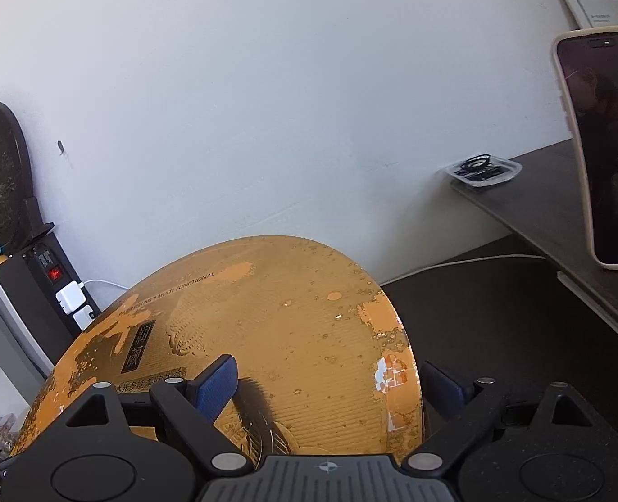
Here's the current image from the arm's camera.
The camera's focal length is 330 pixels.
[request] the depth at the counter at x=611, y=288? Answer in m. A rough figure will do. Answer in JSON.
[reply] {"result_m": 0.15}
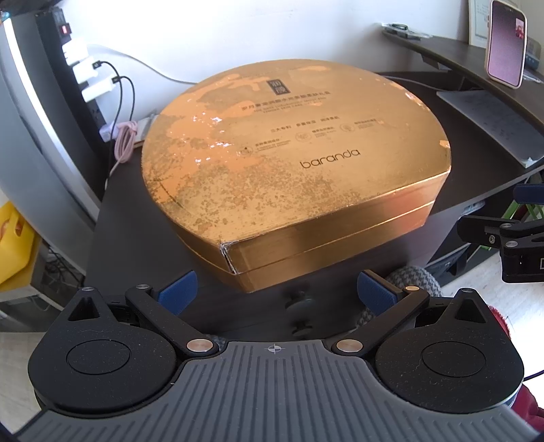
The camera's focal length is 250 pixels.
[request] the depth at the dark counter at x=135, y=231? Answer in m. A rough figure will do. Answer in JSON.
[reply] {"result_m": 0.34}
